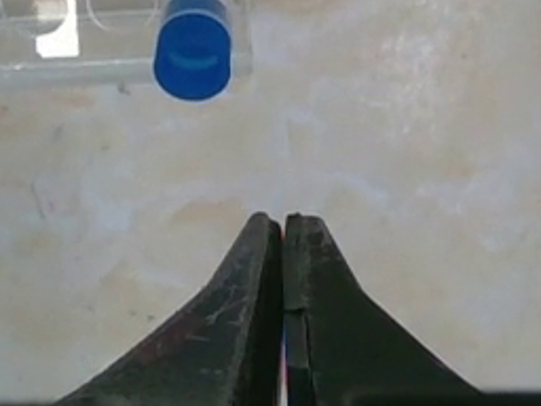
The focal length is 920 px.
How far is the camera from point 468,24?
241mm

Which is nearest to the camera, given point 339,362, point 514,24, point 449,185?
point 339,362

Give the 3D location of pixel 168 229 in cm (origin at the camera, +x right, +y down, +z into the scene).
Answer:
(-2.9, 0.7, 26.9)

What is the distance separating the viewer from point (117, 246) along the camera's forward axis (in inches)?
10.66

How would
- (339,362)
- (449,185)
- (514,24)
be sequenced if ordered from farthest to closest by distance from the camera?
1. (449,185)
2. (514,24)
3. (339,362)

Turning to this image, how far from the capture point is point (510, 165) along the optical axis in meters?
0.264

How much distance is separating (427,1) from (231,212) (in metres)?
0.083

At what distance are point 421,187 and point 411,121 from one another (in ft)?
0.072

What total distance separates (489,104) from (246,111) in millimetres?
68

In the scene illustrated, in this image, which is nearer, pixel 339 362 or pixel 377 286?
pixel 339 362

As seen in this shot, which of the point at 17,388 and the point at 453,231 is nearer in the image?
the point at 453,231

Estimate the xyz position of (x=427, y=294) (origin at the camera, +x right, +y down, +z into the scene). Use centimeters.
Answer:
(4.9, 2.8, 28.7)

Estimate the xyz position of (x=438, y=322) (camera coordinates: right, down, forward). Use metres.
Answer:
(0.054, 0.037, 0.293)

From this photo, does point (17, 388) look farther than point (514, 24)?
Yes

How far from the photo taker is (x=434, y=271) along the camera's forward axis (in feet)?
0.928

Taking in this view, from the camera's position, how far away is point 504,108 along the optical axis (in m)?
0.255

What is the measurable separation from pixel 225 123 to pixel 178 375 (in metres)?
0.173

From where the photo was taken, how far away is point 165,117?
0.819ft

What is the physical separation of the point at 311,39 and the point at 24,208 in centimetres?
9.4

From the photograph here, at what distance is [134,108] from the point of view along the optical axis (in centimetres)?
24.8

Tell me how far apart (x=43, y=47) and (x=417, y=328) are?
144 millimetres

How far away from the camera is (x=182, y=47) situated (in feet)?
0.491

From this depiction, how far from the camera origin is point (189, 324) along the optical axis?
0.098 meters
